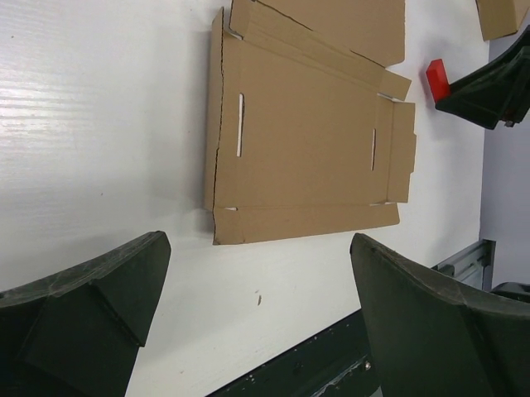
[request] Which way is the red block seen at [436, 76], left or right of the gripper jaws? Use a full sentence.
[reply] Relative to the gripper, the red block seen at [436, 76] is on the right.
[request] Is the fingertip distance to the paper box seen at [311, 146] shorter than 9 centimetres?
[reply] no
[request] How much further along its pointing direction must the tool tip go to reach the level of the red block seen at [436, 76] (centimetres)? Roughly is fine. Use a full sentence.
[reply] Projected onto the approach axis, the distance from the fingertips to the red block seen at [436, 76] comes to 33 centimetres.
